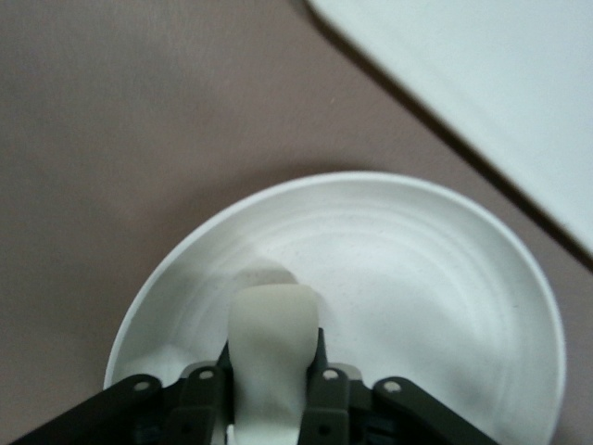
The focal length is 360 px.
From where this photo was taken, how far away is the plate at (417, 270) in m?
Approx. 0.164 m

From where this photo was taken, how far away is the bun at (273, 334) in m?
Approx. 0.127 m

From where this photo was taken, how far away is the spot at pixel (496, 146) in m?
Approx. 0.162 m

From where this photo was taken, how far away is the spot at pixel (190, 80) in m?
Approx. 0.144 m

From where this photo was taken, how far away is the spot at pixel (0, 252) in m?
Approx. 0.146 m

From where this photo was taken, how far away is the spot at pixel (146, 362) in m?
Approx. 0.149 m

